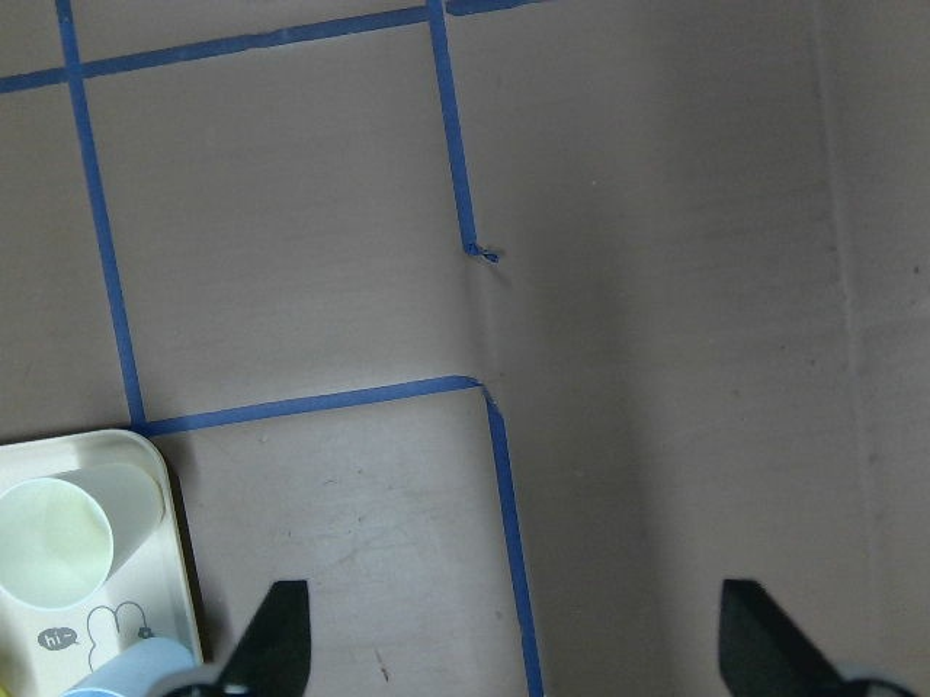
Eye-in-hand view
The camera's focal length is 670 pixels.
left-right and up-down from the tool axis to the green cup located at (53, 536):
Left 29.0 cm and down 9.7 cm
